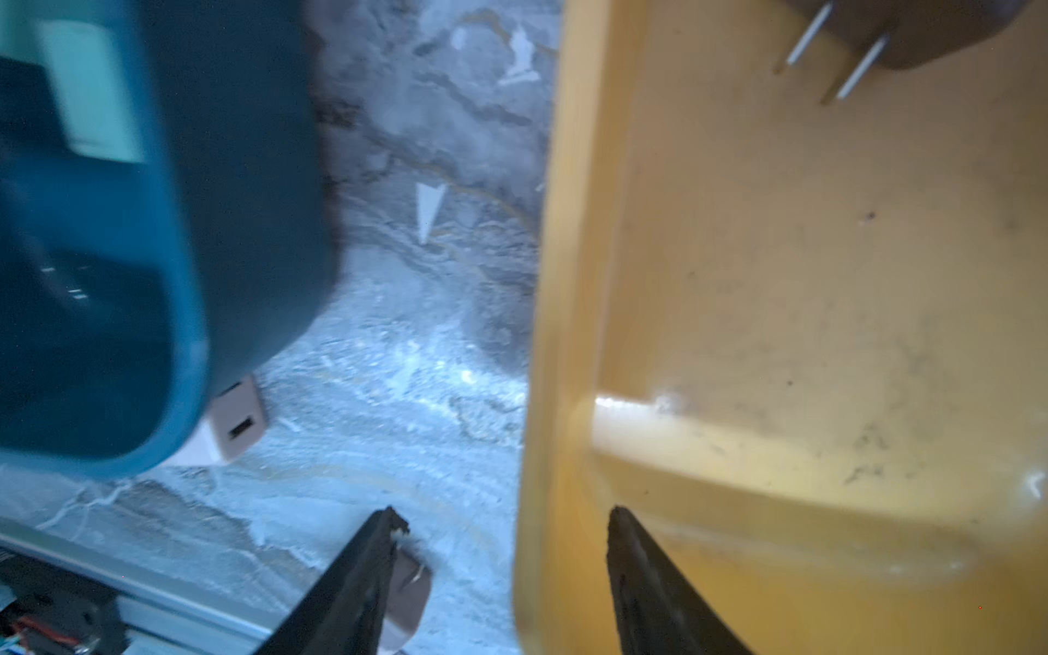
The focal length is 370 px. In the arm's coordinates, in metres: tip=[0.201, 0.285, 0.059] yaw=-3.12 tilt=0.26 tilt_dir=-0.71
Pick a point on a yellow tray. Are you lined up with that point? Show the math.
Yellow tray: pixel (791, 364)
Spot straight below the gripper: (510, 533)
Gap right in the image: about 0.081 m
Gap up in the image: about 0.032 m
Image right, in the arm's axes = (cos(yaw), sin(yaw)) = (cos(-3.12), sin(-3.12)) = (-1.000, -0.022)
Image up, in the arm's axes = (-sin(yaw), cos(yaw)) = (0.022, -1.000)
Move = gap right * image right + gap up * image up = 0.081 * (-1.000, -0.022) + 0.032 * (0.022, -1.000) = (-0.080, -0.034) m
Target = tip + move = (0.201, 0.285) + (-0.080, -0.034) = (0.121, 0.251) m
Length of the move = sqrt((-0.080)^2 + (-0.034)^2) = 0.087 m
Lined up (within 0.02 m)? 0.087 >= 0.02, so no
